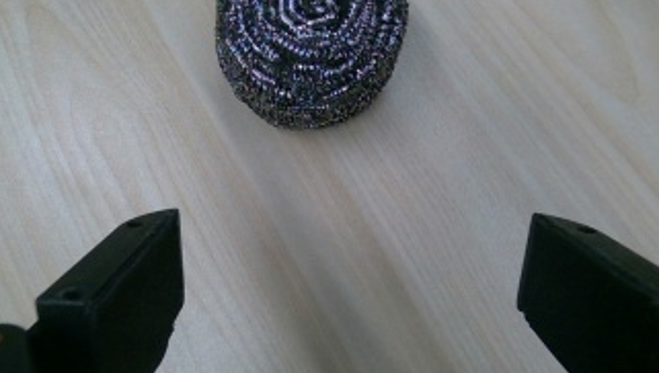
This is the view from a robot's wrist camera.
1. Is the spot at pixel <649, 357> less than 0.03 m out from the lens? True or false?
false
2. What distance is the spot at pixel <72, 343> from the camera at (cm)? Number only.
6.0
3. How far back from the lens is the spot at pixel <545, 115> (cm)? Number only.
16.0
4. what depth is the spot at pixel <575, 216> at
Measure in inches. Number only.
6.1
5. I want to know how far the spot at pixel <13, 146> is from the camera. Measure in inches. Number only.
6.0
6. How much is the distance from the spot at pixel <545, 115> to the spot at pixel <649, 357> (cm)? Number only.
11.0
